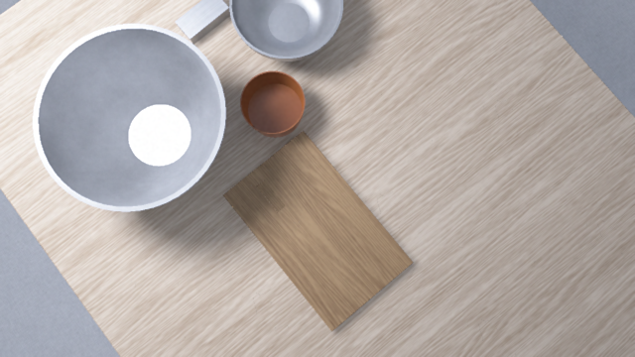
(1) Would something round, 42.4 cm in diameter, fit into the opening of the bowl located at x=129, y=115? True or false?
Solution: false
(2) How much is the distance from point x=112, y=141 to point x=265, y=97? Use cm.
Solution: 19.9
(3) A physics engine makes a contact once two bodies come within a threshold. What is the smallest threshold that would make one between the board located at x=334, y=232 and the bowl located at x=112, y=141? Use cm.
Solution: 5.0
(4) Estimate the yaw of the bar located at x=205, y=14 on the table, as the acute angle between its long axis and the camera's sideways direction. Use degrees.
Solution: 41
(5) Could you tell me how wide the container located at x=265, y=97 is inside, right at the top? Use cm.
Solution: 7.7
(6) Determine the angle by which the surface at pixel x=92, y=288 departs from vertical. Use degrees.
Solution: 90
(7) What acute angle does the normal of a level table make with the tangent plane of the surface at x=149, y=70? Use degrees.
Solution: 37
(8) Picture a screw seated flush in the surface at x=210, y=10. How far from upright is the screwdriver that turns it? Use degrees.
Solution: 0
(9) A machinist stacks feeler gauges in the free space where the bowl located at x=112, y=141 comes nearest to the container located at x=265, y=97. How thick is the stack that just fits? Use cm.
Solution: 3.0
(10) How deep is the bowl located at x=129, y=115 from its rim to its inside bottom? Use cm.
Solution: 9.9
